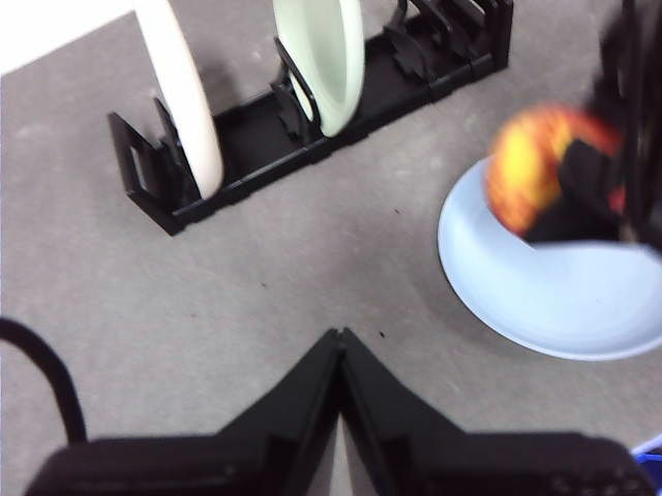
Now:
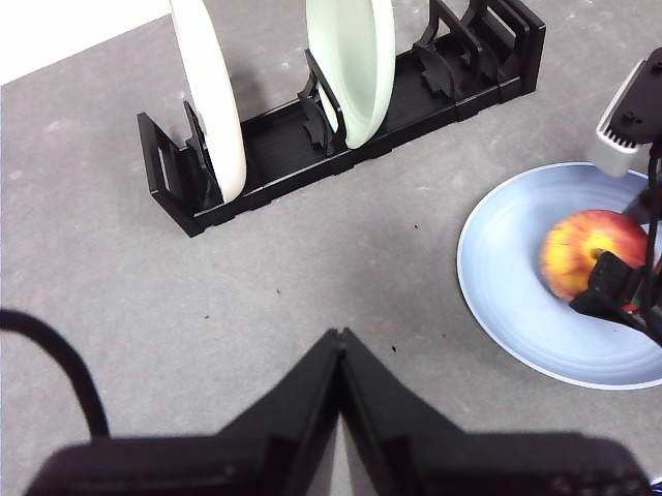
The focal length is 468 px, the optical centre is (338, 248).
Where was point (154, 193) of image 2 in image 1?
[130, 194]
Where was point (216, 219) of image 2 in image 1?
[196, 216]
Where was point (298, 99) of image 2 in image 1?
[271, 89]
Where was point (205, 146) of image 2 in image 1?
[179, 142]
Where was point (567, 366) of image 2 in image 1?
[552, 339]
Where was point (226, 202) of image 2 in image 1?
[203, 198]
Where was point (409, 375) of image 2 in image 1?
[398, 359]
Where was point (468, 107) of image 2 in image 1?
[441, 88]
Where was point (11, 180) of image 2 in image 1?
out of view
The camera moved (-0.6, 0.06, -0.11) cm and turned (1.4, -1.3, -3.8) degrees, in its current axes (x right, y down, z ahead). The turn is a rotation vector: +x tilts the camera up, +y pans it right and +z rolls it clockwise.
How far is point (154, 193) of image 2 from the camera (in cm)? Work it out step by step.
Match in image 1: (130, 194)
Lens distortion: small
Without the rotation = (130, 194) rotated by (-1.4, 1.3, 3.8) degrees = (147, 193)
Shift in x = 147 - 154 = -7 px, too small to triangulate
Depth ≈ 43.9 cm
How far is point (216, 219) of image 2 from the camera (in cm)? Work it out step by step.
Match in image 1: (196, 216)
Lens distortion: small
Without the rotation = (196, 216) rotated by (-1.4, 1.3, 3.8) degrees = (210, 219)
Shift in x = 210 - 216 = -6 px, too small to triangulate
Depth ≈ 49.8 cm
